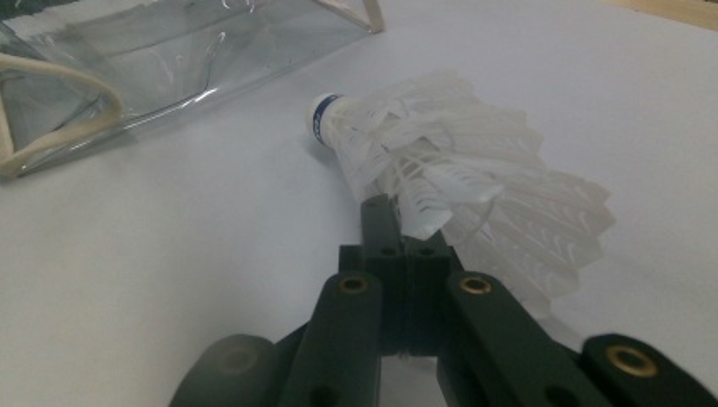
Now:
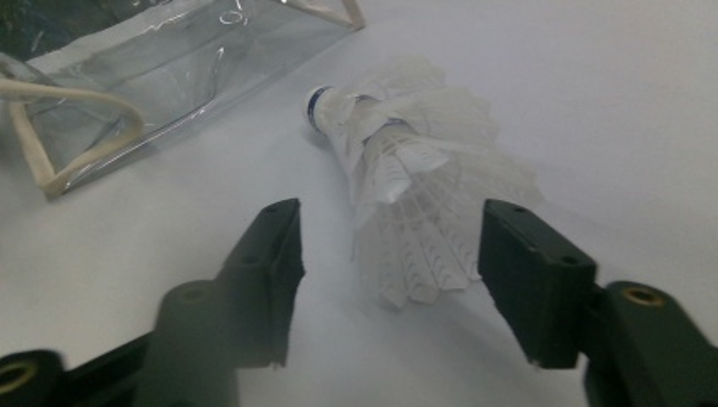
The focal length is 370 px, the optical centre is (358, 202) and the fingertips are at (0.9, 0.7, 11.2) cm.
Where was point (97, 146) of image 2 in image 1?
[65, 128]
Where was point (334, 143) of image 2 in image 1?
[342, 160]
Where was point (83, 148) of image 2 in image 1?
[51, 128]
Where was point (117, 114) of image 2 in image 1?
[96, 93]
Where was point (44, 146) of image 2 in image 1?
[9, 119]
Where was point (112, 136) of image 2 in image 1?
[85, 118]
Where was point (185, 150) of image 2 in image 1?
[166, 144]
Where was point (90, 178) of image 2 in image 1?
[51, 164]
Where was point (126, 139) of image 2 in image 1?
[100, 124]
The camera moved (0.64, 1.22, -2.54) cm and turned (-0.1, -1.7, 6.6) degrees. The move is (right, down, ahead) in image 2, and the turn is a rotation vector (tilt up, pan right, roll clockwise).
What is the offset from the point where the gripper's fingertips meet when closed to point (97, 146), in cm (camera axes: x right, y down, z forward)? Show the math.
In image 1: (65, 128)
Lens distortion: small
Without the rotation = (65, 128) rotated by (0.1, 1.7, -6.6) degrees = (76, 162)
Shift in x = 76 − 97 = -21 px
Pixels from centre = 76 − 358 = -282 px
Depth = (focal length × move right − pixels from centre × move ahead) ÷ shift = (370 × 0.64 − (-282) × (-2.54)) ÷ (-21) = (236.8 − 716.28) ÷ (-21) = -479.48 ÷ (-21) = 22.8 cm
Right of the camera ≈ -16.3 cm
Down from the camera ≈ -3.5 cm
From the fingertips = (right, down, depth) − fingertips = (-16.3, -3.5, 22.8) − (0.9, 0.7, 11.2) = (-17.2, -4.2, 11.6) cm
Between the fingers? no
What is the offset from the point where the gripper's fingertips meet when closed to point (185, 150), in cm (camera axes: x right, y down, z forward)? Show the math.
In image 1: (166, 144)
Lens distortion: small
Without the rotation = (166, 144) rotated by (0.1, 1.7, -6.6) degrees = (174, 166)
Shift in y = 166 − 150 = 16 px
Pixels from centre = 166 − 202 = -36 px
Depth = (focal length × move down − pixels from centre × move ahead) ÷ shift = (370 × 1.22 − (-36) × (-2.54)) ÷ 16 = (451.4 − 91.44) ÷ 16 = 359.96 ÷ 16 = 22.5 cm
Right of the camera = (x − centre x) × depth ÷ focal length = (185 − 358) × 22.5 ÷ 370 = -10.5 cm
Down from the camera = (y − centre y) × depth ÷ focal length = (150 − 202) × 22.5 ÷ 370 = -3.2 cm
From the fingertips = (right, down, depth) − fingertips = (-10.5, -3.2, 22.5) − (0.9, 0.7, 11.2) = (-11.4, -3.9, 11.3) cm
Between the fingers? no
